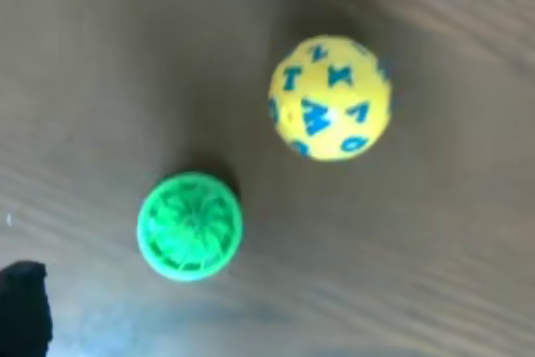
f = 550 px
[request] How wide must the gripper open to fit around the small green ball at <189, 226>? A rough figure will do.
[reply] The physical width of the small green ball at <189, 226> comes out to 2 inches.
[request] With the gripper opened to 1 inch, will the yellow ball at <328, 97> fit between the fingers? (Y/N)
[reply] N
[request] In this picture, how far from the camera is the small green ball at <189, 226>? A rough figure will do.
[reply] The small green ball at <189, 226> sits 11 inches from the camera.
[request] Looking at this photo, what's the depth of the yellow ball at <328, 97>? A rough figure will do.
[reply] Relative to the camera, the yellow ball at <328, 97> sits at a depth of 10 inches.
